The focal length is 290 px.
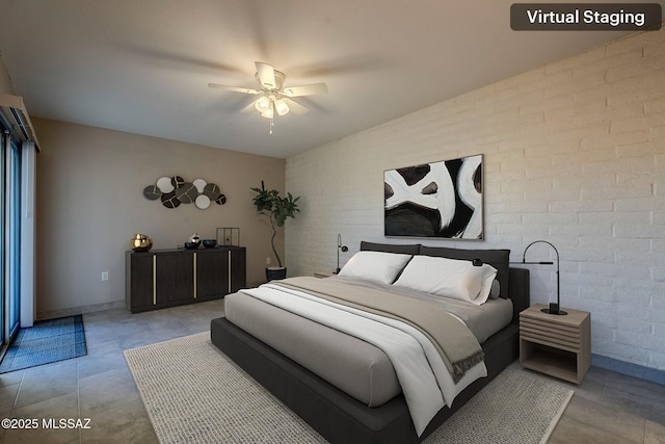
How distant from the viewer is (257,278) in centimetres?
591

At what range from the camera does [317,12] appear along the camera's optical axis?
2.02 metres

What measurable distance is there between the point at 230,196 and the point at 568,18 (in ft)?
16.7

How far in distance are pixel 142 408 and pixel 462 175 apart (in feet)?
11.7

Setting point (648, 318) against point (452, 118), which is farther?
point (452, 118)

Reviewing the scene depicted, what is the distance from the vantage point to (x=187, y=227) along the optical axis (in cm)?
504

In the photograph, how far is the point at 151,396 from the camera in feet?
6.89

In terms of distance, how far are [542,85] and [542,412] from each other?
2.74m

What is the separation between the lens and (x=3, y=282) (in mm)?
2928

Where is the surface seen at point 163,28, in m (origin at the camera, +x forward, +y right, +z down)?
(2.15, -1.24, -1.42)

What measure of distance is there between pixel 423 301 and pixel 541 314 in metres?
0.95

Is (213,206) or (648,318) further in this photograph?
(213,206)

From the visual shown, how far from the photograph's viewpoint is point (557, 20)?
2180 millimetres

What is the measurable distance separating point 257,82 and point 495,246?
3028 millimetres

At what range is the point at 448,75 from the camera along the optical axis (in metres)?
2.88

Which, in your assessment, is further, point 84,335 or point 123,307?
point 123,307

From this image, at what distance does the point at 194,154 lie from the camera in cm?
511

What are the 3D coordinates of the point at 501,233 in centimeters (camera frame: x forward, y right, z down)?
(309, 178, 12)

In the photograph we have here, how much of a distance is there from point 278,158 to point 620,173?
5.29 meters

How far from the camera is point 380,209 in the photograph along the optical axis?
4.29 meters

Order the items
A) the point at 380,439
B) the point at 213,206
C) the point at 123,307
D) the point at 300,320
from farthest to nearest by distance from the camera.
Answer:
the point at 213,206 > the point at 123,307 > the point at 300,320 > the point at 380,439

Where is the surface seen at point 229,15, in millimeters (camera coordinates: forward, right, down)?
(2025, -716, -1432)

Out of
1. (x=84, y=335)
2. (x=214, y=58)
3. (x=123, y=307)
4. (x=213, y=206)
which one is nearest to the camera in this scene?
(x=214, y=58)
